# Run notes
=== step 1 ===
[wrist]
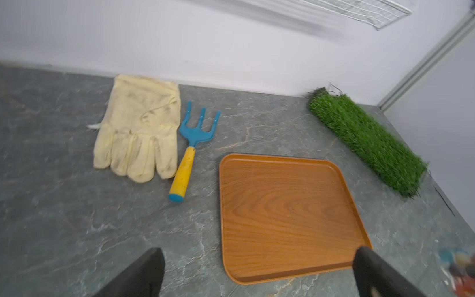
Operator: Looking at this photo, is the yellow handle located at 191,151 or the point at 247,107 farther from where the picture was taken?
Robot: The point at 247,107
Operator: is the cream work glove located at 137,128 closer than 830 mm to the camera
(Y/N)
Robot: Y
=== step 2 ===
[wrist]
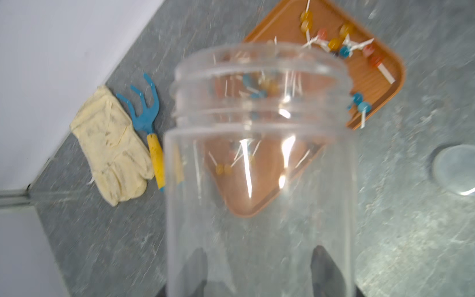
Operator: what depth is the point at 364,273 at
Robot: 230 mm
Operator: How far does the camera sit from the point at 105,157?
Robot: 423 mm
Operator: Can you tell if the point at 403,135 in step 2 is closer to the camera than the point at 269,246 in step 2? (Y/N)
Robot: N
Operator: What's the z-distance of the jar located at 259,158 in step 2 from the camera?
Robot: 87 mm
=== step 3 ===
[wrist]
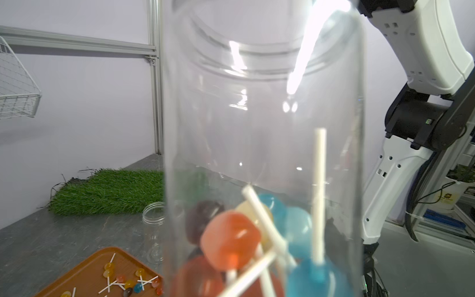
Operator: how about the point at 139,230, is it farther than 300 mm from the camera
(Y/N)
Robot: Y
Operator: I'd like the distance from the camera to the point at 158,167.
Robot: 796 mm
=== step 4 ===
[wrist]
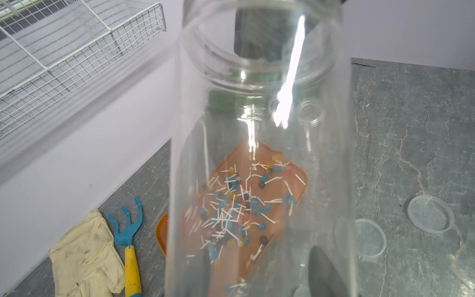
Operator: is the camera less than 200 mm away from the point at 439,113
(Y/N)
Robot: N
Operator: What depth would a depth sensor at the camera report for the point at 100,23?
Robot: 450 mm
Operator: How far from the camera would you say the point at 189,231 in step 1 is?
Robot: 319 mm
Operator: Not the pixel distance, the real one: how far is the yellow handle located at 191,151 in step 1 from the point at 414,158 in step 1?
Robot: 625 mm
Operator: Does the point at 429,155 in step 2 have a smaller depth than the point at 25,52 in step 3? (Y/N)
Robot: Y
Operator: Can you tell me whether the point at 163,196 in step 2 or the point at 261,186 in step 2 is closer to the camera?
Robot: The point at 261,186 in step 2
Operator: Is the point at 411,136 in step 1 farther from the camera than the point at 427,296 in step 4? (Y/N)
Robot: Y
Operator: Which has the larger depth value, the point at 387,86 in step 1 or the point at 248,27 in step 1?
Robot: The point at 387,86 in step 1
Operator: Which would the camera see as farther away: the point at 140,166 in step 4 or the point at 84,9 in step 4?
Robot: The point at 140,166 in step 4
